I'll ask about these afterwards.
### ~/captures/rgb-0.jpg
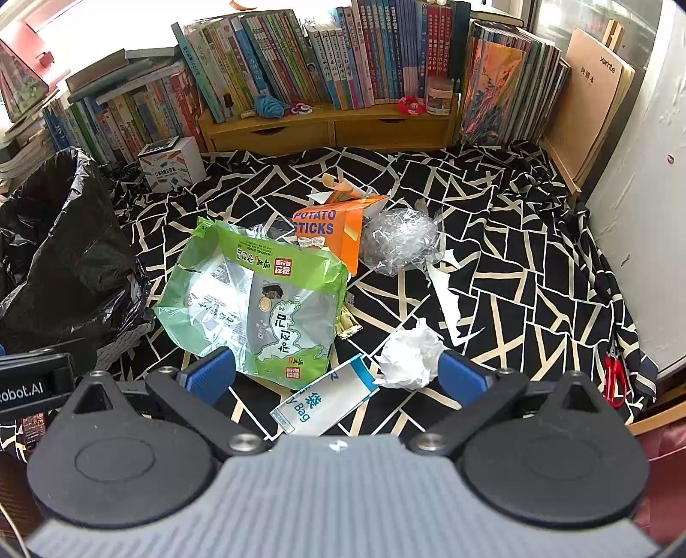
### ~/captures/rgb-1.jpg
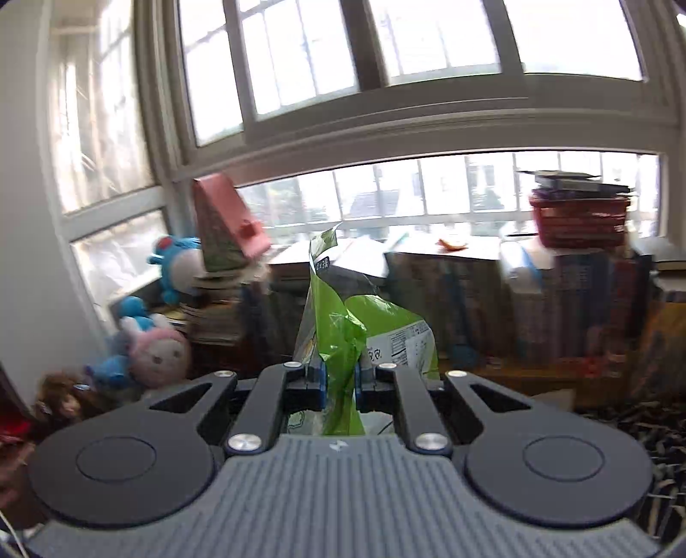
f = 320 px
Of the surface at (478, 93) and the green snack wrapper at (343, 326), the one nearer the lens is the green snack wrapper at (343, 326).
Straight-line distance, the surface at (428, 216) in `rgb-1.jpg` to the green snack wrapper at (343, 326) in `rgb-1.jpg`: 726 millimeters.
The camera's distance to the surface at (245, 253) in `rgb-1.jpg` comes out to 755 millimeters.
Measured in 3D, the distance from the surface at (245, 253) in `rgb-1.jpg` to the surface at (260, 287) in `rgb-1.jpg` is 105 millimeters.
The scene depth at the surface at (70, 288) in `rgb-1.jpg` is 635 millimeters.
